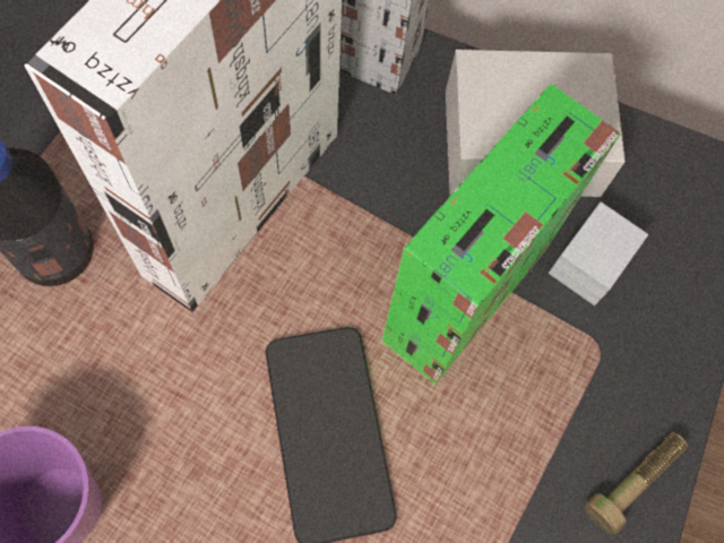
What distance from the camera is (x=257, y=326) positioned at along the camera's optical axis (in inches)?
28.18

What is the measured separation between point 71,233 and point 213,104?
0.212 meters

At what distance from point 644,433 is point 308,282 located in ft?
0.961

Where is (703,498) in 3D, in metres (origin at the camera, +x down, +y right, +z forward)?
(0.343, 0.516, 1.347)

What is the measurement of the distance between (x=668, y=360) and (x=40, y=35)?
0.610m

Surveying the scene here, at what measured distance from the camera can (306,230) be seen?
0.746 meters

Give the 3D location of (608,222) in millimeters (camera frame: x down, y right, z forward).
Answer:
(-40, 197, 716)

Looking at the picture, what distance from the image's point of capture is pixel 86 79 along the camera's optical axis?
435mm

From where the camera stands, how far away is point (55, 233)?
649 mm

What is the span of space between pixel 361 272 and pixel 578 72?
0.242 meters

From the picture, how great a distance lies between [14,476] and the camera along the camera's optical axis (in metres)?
0.636

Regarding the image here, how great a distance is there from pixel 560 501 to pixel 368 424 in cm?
15.8

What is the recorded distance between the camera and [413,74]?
2.640ft

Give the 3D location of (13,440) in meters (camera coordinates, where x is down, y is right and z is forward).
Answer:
(0.112, -0.232, 0.597)

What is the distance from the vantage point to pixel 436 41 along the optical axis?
0.818 m

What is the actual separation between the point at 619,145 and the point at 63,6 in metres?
0.505

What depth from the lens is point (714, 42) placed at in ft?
2.792

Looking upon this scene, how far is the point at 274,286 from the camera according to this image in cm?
72.8
